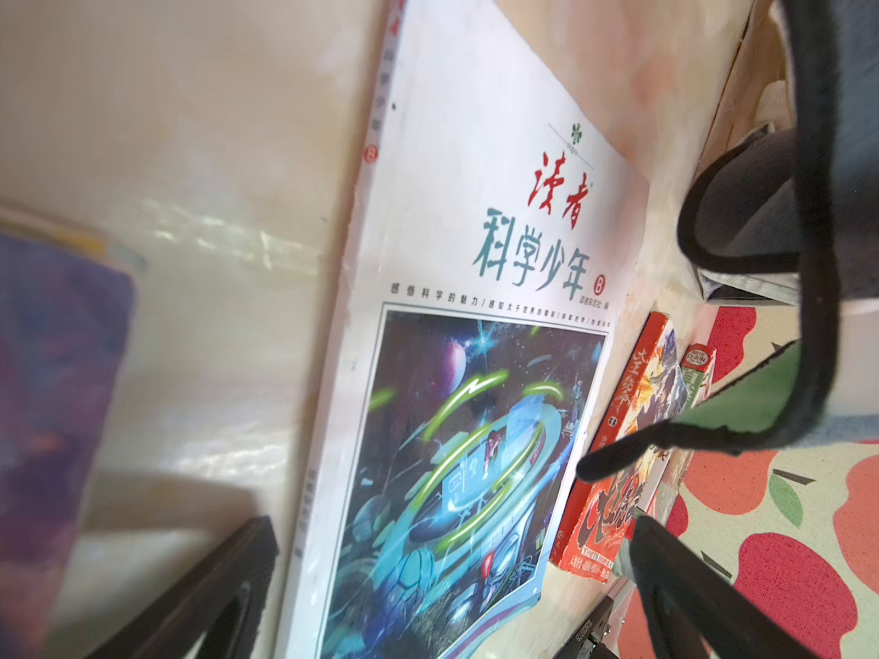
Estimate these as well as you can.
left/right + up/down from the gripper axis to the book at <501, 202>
17 millimetres right, 65 millimetres up
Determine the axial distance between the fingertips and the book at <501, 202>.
73 millimetres
